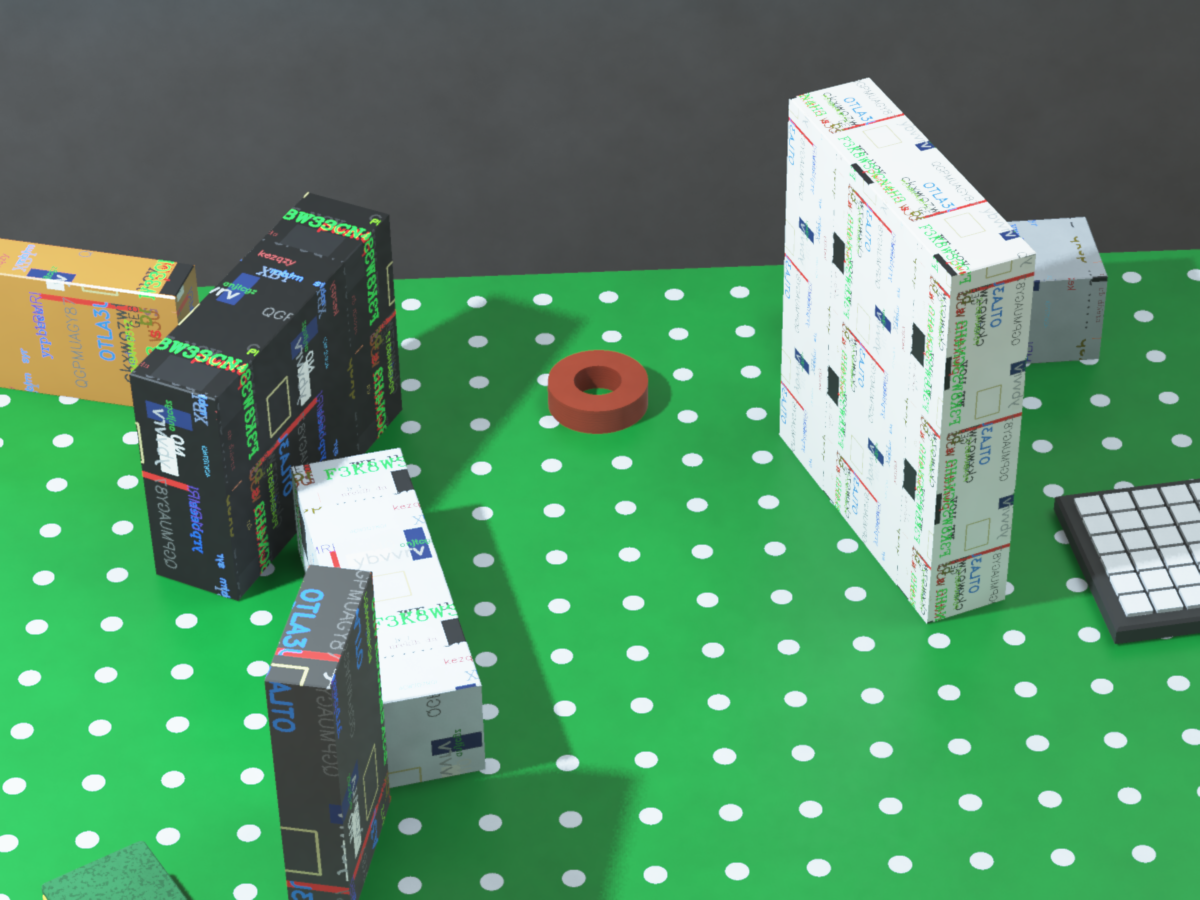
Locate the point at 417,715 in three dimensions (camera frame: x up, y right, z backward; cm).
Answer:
(-15.1, -10.4, -178.1)

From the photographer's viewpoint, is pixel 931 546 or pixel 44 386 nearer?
pixel 931 546

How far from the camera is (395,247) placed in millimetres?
2470

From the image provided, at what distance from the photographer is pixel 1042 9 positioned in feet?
7.743

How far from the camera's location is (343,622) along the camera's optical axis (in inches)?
65.30

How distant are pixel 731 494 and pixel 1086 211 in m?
0.594

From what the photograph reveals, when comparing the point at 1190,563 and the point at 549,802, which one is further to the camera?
the point at 1190,563

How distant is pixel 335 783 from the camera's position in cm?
166.4

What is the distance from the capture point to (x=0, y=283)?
6.740 feet

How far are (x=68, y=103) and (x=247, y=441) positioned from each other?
577 millimetres

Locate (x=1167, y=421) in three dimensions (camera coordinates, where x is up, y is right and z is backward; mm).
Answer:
(19, 375, -2067)

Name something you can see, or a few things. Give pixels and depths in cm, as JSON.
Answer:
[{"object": "box", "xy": [903, 346], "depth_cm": 183.7}]

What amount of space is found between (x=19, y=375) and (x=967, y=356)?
0.675m

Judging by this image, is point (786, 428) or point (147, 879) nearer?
point (147, 879)

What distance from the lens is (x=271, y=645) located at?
190.8 cm

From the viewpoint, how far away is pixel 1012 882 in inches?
68.78

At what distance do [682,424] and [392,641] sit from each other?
13.43 inches

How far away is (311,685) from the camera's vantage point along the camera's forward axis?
5.320 ft
